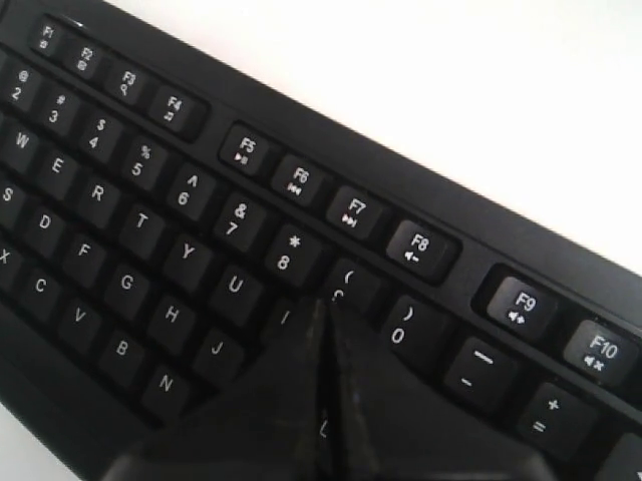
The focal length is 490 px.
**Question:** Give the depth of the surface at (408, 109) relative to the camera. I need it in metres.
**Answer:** About 0.157 metres

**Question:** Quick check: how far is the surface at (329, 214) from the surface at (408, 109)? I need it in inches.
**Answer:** About 1.8 inches

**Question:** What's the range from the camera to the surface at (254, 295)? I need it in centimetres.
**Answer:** About 14.5 centimetres

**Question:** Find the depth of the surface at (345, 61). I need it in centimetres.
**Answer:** About 16.4 centimetres

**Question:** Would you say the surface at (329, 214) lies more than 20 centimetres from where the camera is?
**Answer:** No

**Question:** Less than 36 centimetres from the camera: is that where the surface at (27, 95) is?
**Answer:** Yes

